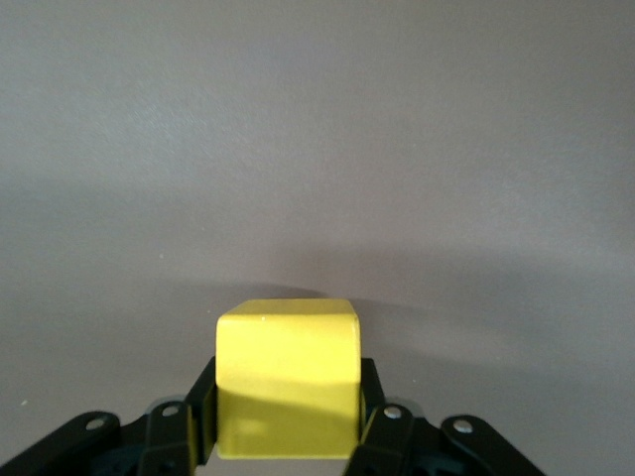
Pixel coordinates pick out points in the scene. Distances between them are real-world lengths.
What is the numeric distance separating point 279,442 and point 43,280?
15.5 cm

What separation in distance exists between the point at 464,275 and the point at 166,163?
0.159 metres

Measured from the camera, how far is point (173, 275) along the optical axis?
7.72 inches

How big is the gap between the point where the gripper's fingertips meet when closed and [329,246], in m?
0.065

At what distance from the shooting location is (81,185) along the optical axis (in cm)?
19.3

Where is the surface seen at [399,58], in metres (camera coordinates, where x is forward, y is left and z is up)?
(0.181, -0.038, 0.086)

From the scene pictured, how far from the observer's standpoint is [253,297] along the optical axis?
196mm

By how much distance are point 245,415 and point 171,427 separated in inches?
1.24

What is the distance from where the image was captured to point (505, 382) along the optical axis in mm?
195

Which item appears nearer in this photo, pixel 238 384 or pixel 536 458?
pixel 238 384

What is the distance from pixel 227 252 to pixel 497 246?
134 millimetres

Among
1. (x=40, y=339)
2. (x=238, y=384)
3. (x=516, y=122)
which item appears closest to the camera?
(x=238, y=384)

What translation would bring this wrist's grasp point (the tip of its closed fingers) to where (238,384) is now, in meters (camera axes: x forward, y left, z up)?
(-0.029, 0.018, 0.009)

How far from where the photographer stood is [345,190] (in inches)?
7.41

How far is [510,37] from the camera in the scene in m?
0.178

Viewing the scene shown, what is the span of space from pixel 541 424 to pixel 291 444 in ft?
0.465

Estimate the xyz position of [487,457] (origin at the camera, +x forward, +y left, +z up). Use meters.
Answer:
(0.094, -0.042, -0.054)

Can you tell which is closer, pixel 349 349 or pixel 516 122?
pixel 349 349

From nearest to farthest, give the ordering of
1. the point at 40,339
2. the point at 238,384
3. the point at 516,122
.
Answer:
the point at 238,384 < the point at 516,122 < the point at 40,339

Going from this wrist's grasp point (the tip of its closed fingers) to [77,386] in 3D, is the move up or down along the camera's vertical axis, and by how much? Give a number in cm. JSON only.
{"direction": "down", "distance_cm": 1.9}

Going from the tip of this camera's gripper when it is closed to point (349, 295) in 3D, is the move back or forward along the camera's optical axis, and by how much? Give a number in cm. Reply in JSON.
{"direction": "forward", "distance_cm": 3.0}

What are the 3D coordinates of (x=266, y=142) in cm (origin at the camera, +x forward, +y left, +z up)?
(18.7, 2.6, 4.7)

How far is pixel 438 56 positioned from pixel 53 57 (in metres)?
0.187

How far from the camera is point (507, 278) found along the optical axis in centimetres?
18.9

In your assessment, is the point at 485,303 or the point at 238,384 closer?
the point at 238,384

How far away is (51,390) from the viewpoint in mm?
206

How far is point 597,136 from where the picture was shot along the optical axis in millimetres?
181
